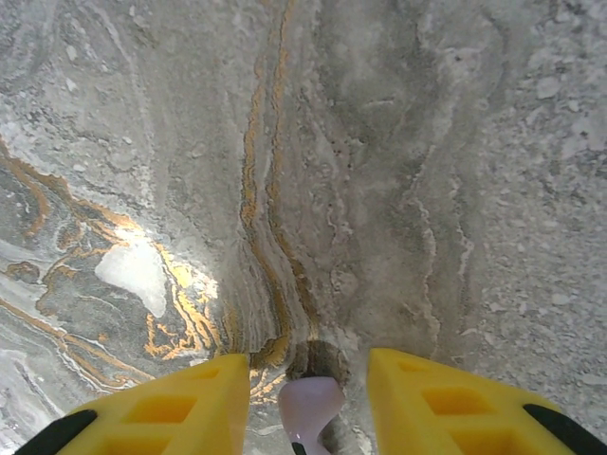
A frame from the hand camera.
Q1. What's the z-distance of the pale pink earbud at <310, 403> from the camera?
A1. ~8.9 centimetres

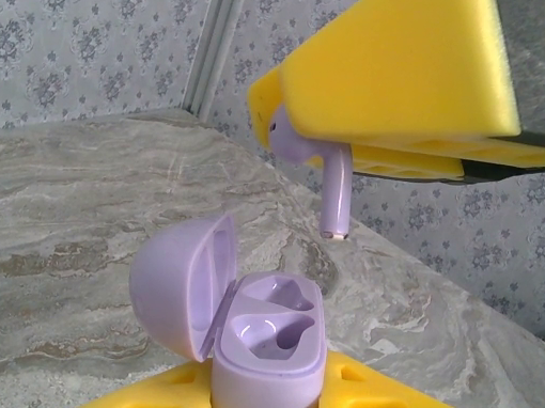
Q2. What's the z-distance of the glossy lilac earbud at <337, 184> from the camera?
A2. ~8.7 centimetres

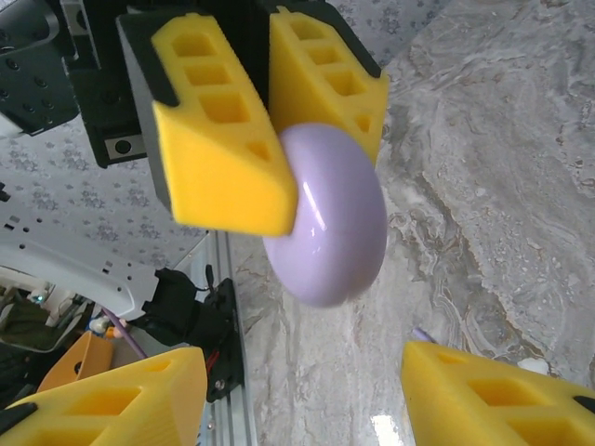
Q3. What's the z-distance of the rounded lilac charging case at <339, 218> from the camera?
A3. ~7.8 centimetres

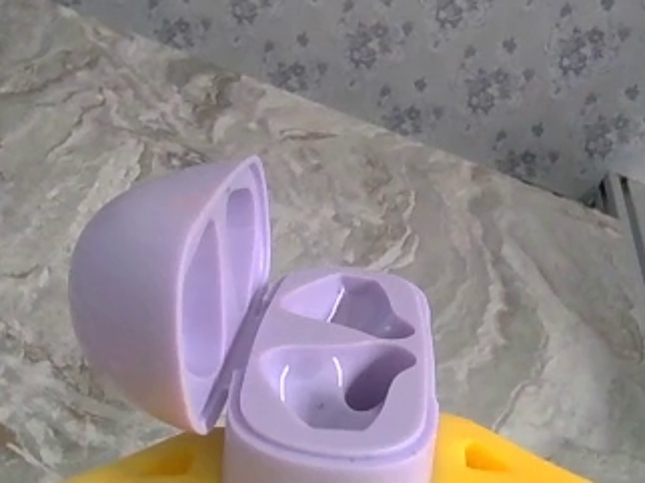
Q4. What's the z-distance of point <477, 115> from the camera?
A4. ~72.6 centimetres

